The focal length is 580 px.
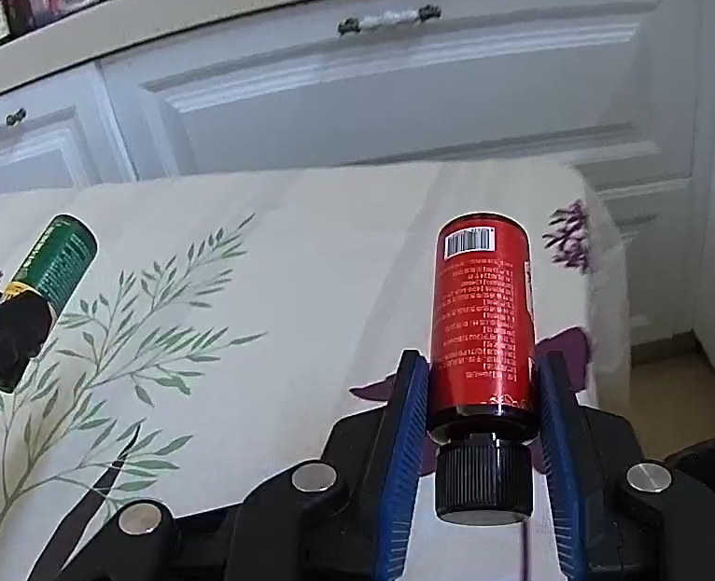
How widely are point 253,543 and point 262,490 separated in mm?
12

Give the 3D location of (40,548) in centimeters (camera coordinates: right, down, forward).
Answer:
(-15.6, 12.3, 22.4)

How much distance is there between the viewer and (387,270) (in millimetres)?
338

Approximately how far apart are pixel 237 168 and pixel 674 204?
61.4 cm

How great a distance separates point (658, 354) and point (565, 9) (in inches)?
24.86

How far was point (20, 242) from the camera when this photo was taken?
0.517 m

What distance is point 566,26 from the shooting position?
59.3cm

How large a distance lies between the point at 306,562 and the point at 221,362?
245 mm

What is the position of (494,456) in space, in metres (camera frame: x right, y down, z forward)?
(0.026, 0.033, 0.107)

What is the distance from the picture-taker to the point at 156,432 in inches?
10.73

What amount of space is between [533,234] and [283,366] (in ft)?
0.542

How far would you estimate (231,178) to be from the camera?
51.0cm

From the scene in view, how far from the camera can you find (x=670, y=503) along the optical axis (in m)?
0.068

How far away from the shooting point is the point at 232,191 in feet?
1.588

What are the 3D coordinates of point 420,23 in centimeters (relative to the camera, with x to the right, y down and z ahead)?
(6.4, -30.5, 60.9)

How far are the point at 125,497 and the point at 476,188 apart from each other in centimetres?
29.9

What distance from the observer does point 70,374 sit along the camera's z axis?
325 mm

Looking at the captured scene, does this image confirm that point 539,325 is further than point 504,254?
Yes

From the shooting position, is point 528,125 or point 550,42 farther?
point 528,125

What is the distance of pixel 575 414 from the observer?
0.093m

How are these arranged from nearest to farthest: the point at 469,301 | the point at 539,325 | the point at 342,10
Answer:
the point at 469,301 < the point at 539,325 < the point at 342,10

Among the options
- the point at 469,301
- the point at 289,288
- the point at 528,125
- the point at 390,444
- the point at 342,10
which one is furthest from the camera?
the point at 528,125
